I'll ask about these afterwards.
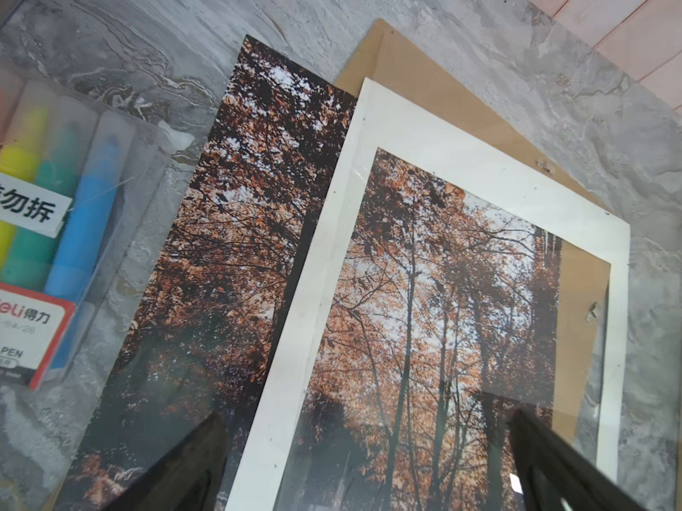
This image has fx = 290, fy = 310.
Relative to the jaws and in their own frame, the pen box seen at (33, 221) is sixteen centimetres left, four centimetres up and seven centimetres forward.
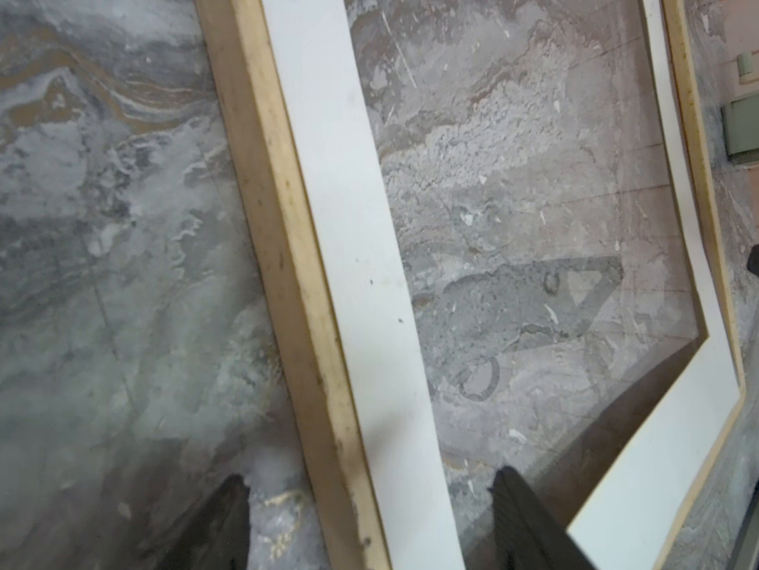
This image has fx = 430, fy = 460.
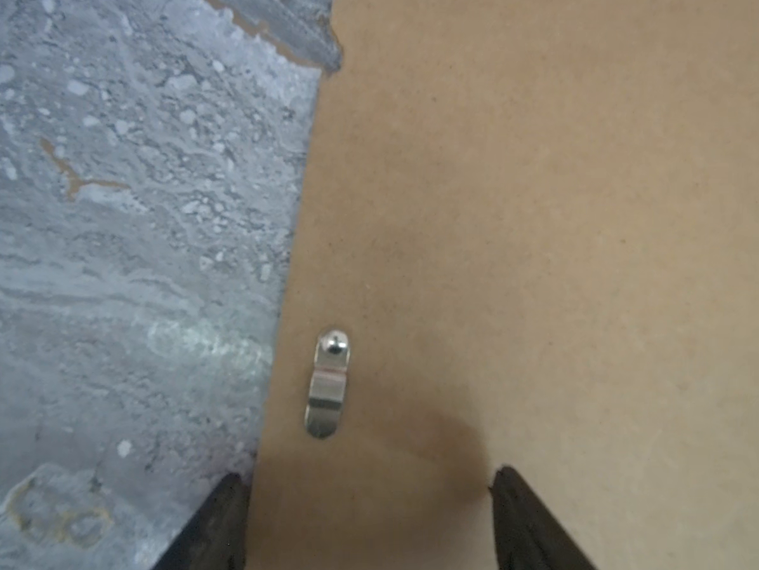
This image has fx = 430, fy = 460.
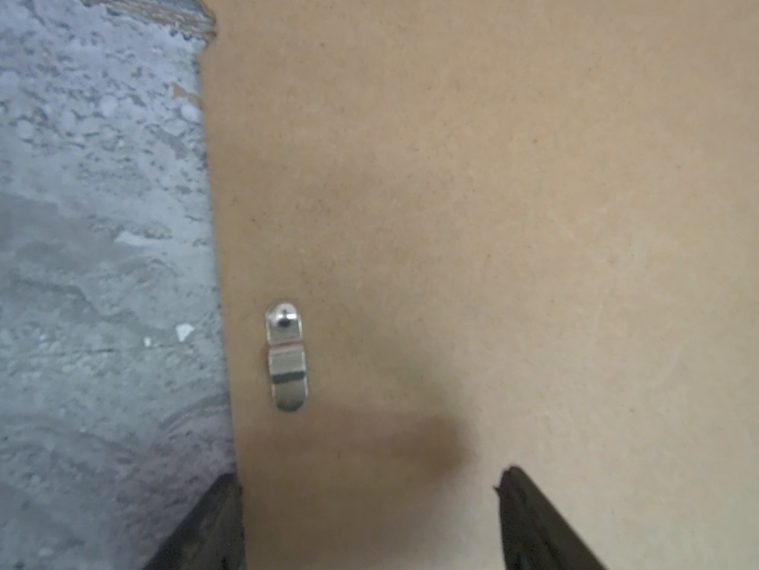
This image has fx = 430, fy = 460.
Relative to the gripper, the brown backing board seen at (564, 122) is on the right.
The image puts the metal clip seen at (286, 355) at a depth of ten centimetres.
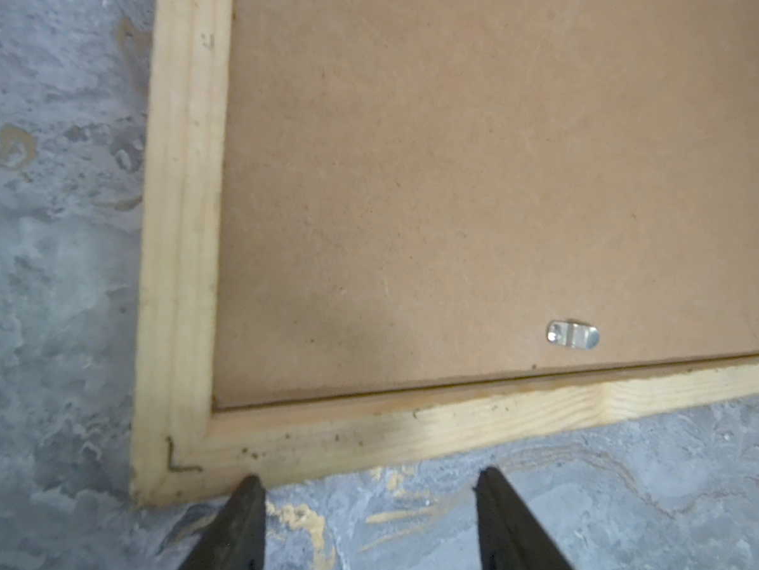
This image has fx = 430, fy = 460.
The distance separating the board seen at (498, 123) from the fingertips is eleven centimetres.
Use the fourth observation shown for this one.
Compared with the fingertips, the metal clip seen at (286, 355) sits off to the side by two centimetres left.
